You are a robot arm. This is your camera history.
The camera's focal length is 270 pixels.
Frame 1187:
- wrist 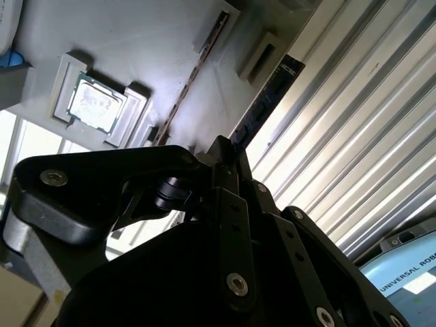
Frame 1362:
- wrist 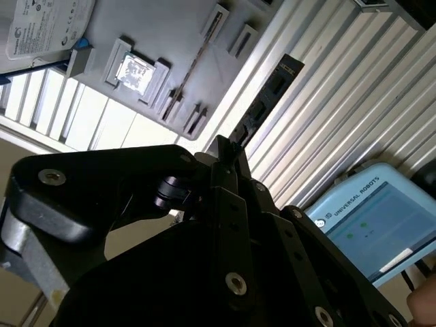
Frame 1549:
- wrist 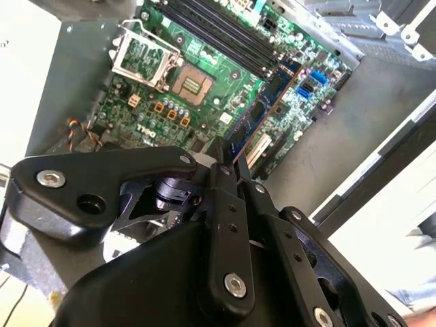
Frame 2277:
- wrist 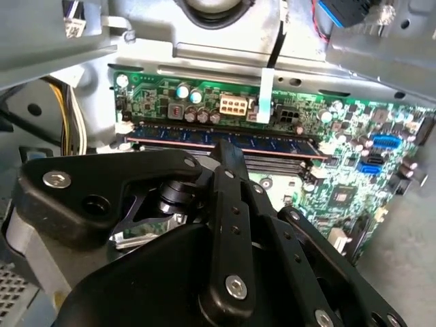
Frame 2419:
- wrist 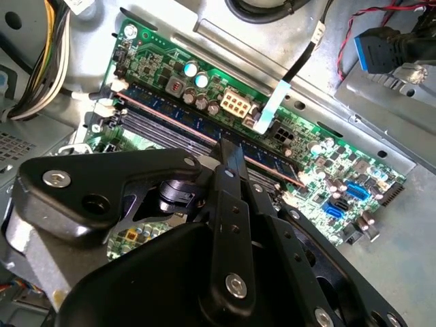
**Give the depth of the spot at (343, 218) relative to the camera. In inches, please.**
9.4 inches.

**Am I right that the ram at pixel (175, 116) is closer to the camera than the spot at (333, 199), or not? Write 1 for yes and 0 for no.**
1

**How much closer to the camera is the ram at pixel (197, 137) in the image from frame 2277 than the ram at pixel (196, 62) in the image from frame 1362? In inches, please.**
5.1 inches.

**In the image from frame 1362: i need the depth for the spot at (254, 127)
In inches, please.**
5.3 inches.

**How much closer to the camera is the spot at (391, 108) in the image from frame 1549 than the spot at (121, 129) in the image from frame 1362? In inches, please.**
4.6 inches.

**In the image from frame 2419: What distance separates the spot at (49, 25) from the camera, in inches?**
6.5 inches.

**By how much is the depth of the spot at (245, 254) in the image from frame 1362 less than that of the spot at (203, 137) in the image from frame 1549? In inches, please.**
11.5 inches.

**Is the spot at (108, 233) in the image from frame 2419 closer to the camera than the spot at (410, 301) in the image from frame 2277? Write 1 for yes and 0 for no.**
1

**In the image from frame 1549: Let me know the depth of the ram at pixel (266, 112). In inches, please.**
5.4 inches.

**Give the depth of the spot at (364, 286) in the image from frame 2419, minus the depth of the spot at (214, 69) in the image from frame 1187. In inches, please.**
-4.4 inches.

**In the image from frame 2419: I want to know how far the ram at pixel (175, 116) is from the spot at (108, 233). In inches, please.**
4.2 inches.

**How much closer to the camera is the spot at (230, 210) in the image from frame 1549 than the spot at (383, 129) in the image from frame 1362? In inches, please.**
10.8 inches.

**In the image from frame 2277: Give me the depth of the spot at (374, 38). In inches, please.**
5.4 inches.

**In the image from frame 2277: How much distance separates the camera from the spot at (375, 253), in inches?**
10.3 inches.

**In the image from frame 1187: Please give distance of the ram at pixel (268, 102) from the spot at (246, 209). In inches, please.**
2.2 inches.

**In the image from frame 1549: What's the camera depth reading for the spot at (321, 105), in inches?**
13.2 inches.

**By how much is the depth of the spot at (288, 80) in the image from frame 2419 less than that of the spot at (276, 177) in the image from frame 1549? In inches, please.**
8.0 inches.

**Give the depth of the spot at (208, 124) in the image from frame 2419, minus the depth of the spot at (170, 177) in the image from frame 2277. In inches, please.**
3.2 inches.

